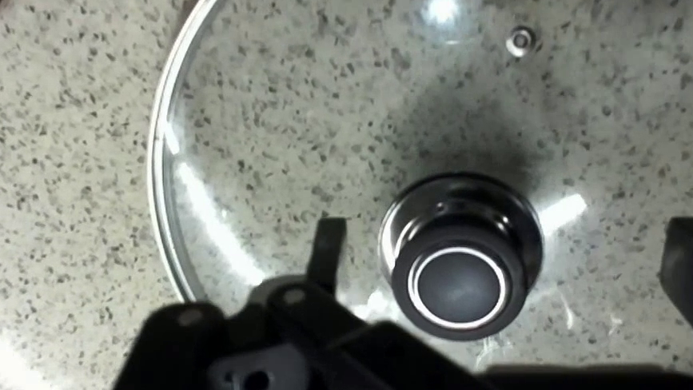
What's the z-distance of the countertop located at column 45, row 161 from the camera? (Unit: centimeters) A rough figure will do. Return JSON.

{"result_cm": 28}

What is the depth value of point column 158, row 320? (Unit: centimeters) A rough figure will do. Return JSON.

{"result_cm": 11}

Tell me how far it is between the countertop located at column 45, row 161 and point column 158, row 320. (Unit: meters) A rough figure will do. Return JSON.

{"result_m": 0.20}

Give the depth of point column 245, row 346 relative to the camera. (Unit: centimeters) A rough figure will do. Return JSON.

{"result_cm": 11}

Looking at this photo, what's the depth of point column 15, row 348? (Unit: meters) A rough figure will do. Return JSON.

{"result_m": 0.32}

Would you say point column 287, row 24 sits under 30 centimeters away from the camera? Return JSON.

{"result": true}

